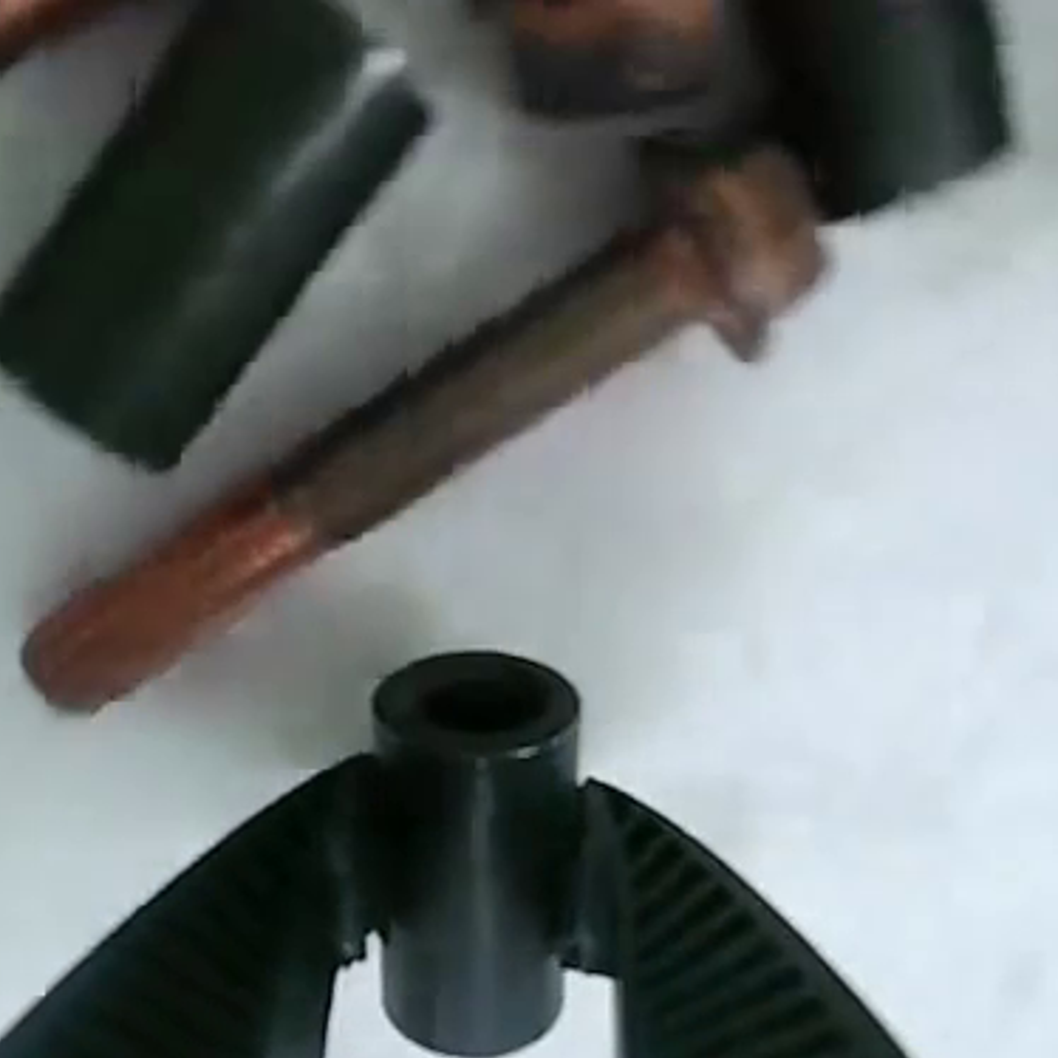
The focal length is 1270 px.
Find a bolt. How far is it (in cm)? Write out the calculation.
Position in the image: (734, 253)
Edge pixels: (77, 709), (811, 204)
Size in the image = √((811 - 77)² + (709 - 204)²) = 891 px
Physical size ≈ 7.9 cm
Depth = focal length · physical size / size in the image = 1270 · 7.9 / 891 = 11.3 cm
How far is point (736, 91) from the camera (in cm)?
11.3
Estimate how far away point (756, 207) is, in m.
0.107
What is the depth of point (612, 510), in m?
0.124
